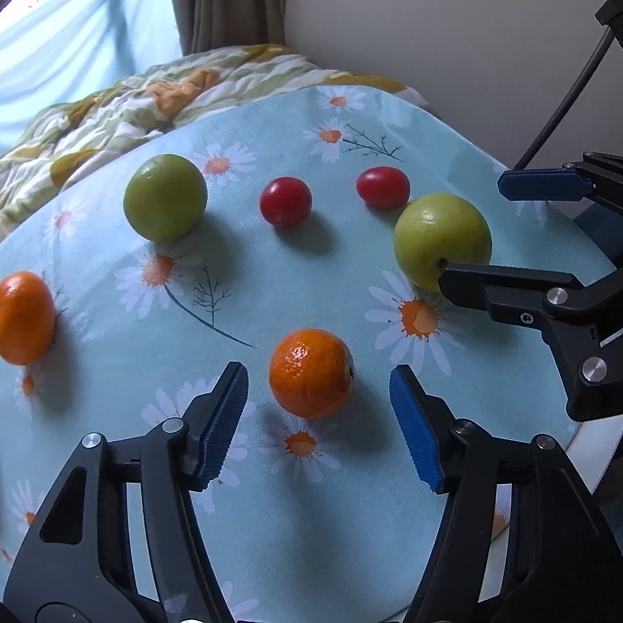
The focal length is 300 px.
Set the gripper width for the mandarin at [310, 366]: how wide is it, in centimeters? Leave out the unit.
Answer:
3.4
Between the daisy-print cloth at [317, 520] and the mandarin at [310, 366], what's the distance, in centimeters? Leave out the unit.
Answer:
7.6
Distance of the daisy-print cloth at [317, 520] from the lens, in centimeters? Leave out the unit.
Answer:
10.5
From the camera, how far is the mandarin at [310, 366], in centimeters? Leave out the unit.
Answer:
10.9
